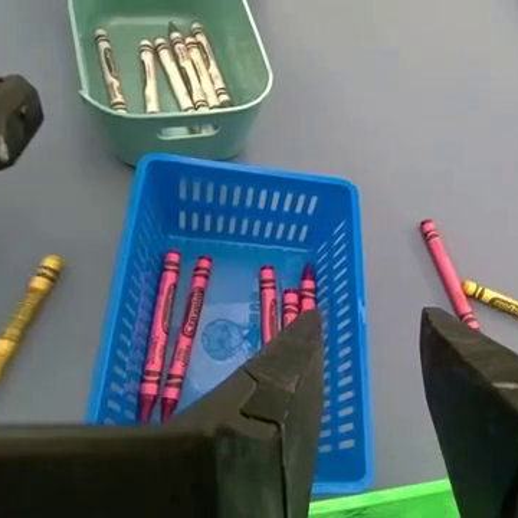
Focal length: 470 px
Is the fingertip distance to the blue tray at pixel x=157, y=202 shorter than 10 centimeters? no
